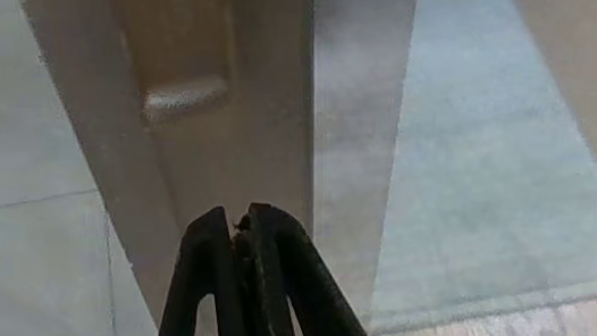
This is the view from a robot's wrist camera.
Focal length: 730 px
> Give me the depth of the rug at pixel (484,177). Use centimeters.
147.7 cm
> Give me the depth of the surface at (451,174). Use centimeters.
148.4 cm
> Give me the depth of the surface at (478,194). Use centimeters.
145.2 cm
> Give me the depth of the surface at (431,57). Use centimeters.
165.9 cm
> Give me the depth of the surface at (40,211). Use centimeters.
143.3 cm
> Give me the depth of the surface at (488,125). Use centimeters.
155.4 cm
